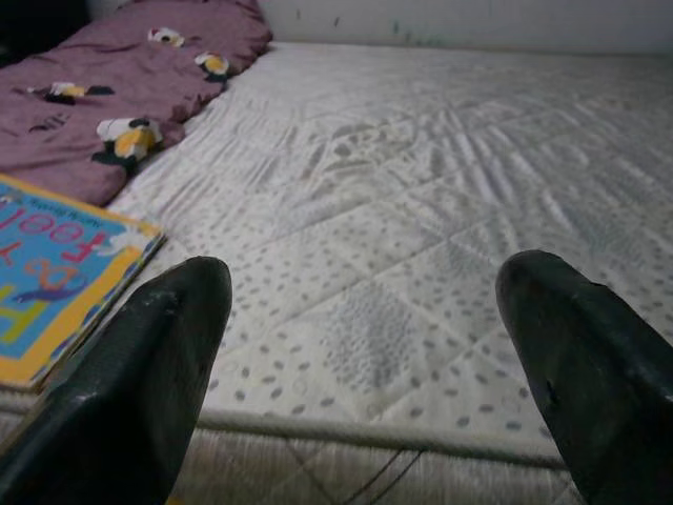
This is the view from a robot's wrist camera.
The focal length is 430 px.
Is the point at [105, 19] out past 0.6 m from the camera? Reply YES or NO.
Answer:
YES
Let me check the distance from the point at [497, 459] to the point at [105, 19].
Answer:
1.332 m
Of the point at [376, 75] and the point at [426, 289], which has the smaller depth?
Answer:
the point at [426, 289]
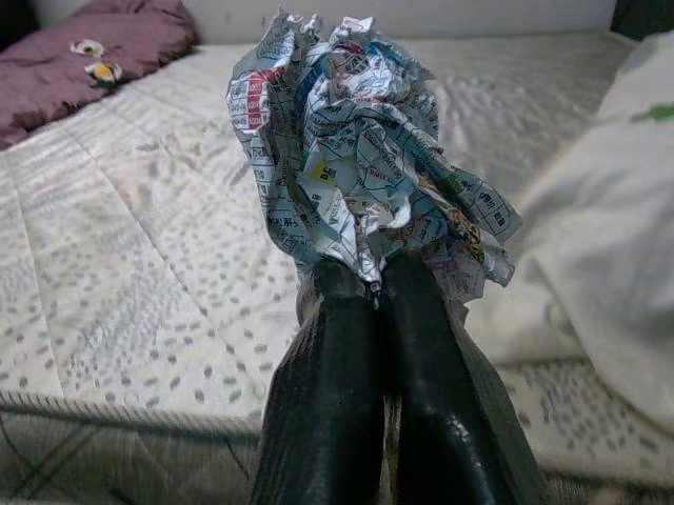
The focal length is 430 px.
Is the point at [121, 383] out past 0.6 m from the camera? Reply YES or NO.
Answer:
NO
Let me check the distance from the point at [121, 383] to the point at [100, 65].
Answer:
0.936 m
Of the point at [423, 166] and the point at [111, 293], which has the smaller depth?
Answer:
the point at [423, 166]
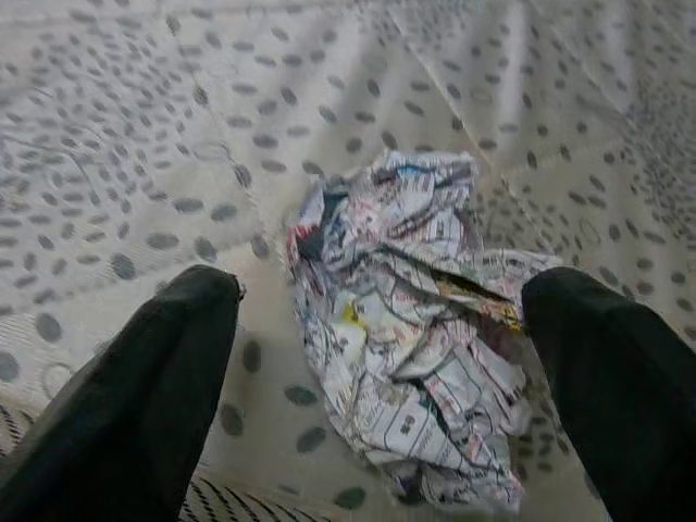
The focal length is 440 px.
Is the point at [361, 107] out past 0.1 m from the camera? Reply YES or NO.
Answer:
YES
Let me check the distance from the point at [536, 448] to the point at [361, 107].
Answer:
0.132 m
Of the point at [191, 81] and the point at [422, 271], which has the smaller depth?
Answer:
the point at [422, 271]
